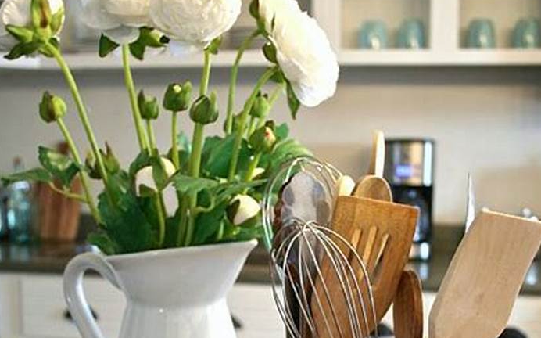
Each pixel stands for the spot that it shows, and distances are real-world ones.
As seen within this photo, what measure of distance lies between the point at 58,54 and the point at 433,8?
1540 mm

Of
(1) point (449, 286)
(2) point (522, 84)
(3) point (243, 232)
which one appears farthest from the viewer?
(2) point (522, 84)

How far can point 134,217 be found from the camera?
2.16 feet

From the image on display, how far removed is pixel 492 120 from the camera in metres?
2.20

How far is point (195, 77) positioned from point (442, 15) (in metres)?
0.88

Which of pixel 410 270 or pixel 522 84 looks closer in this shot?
pixel 410 270

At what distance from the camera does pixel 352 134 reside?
7.51ft

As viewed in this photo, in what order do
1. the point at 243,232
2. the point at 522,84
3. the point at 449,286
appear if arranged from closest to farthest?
the point at 449,286 < the point at 243,232 < the point at 522,84

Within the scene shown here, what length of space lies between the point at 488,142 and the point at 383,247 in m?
1.71

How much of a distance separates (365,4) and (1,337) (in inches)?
61.1

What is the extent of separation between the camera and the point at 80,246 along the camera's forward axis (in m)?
2.30

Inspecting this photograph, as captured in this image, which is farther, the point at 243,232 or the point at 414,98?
the point at 414,98

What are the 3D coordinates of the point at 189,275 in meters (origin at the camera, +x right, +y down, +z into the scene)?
(-0.08, 0.10, 0.65)

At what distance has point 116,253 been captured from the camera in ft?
2.24

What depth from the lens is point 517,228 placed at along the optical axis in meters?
0.50

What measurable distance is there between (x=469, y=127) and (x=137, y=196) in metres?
1.76

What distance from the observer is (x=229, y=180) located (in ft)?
2.16

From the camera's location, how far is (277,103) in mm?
2312

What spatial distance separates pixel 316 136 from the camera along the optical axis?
2.31 m

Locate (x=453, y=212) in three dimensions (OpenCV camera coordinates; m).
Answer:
(0.62, 0.15, 2.26)

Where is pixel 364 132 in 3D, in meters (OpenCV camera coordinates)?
(0.32, -0.12, 2.29)

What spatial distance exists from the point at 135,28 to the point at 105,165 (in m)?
0.14

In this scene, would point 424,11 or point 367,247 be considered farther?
point 424,11
